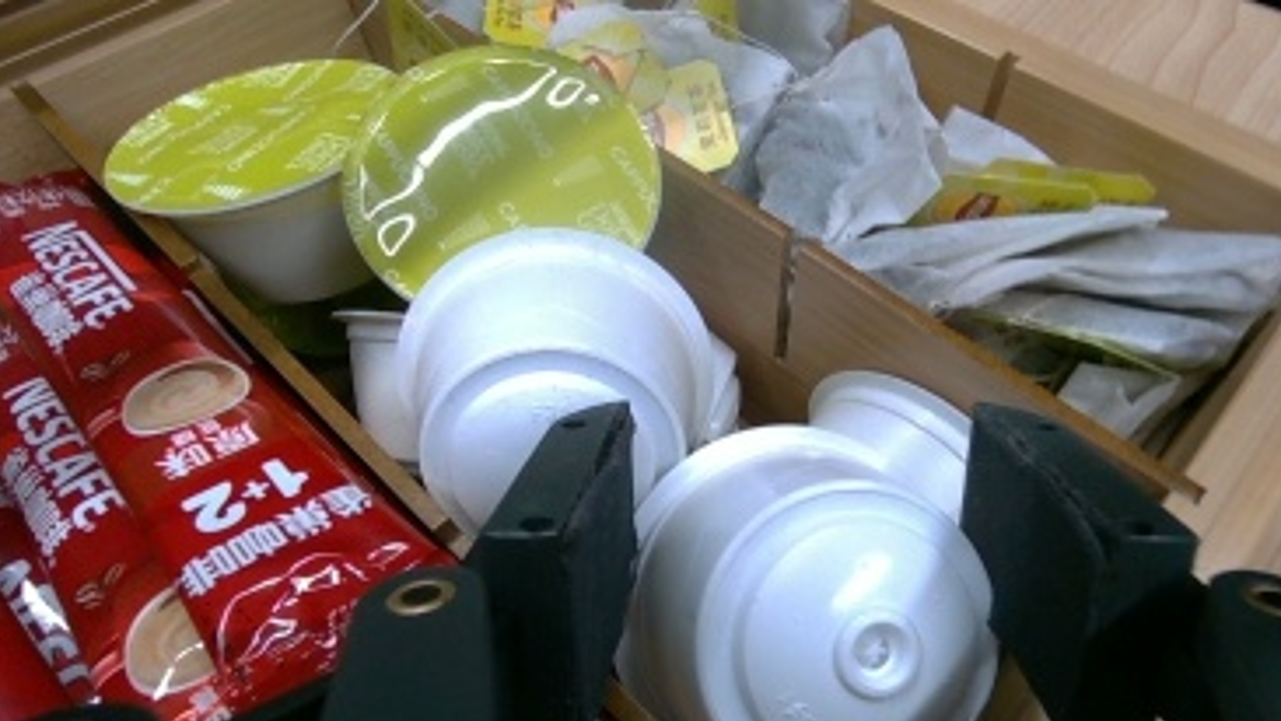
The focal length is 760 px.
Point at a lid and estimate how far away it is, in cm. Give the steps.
Position in the image: (505, 145)
Edges: (344, 193), (638, 126)
Size in pixels = √((638 - 344)² + (193 - 126)²) = 302 px
Physical size ≈ 5.1 cm
Distance from the camera = focal length × physical size / size in pixels = 760 × 5.1 / 302 = 12.8 cm
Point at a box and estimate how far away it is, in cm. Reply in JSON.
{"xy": [810, 323], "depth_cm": 13.9}
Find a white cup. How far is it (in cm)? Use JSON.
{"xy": [810, 649], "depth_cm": 8.1}
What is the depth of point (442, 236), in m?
0.125
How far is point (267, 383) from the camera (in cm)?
11.0
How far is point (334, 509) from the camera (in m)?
0.092
